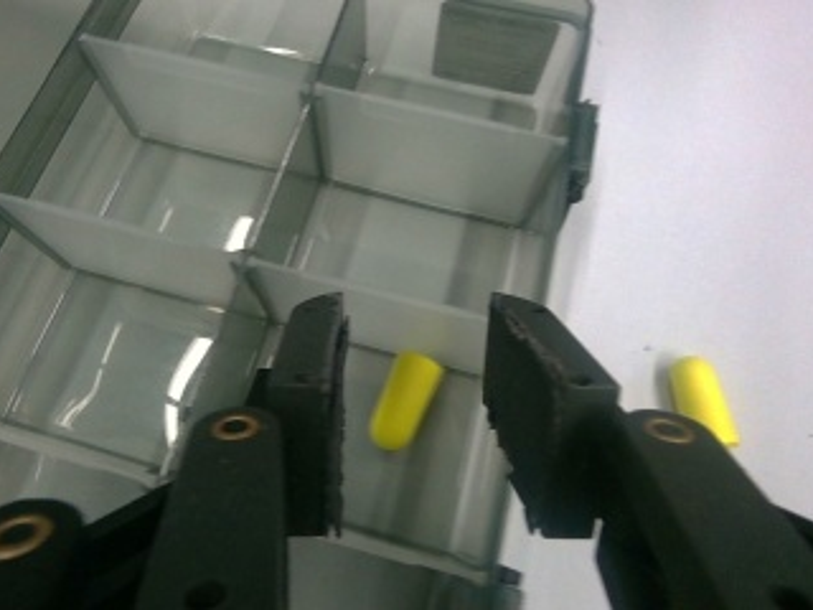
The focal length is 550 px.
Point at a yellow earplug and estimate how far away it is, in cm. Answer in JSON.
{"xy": [405, 400], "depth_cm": 13.8}
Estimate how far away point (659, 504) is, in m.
0.055
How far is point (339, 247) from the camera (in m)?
0.166
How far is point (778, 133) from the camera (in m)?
0.183
